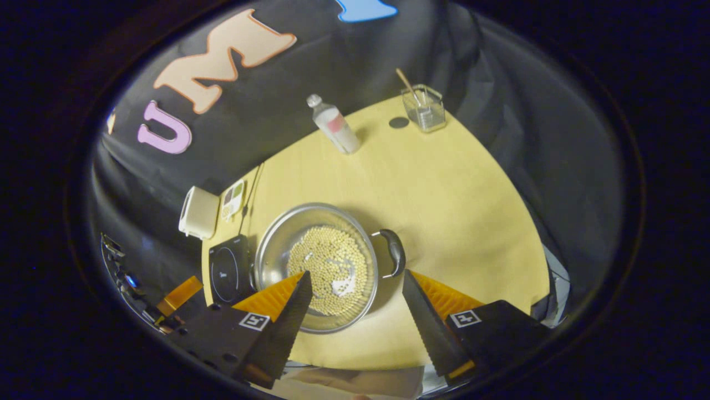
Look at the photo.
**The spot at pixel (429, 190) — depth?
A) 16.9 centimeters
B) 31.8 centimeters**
B) 31.8 centimeters

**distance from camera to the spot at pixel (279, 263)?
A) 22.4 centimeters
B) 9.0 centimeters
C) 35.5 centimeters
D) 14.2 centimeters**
C) 35.5 centimeters

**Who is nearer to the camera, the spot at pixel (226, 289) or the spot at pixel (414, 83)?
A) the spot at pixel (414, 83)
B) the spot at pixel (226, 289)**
B) the spot at pixel (226, 289)

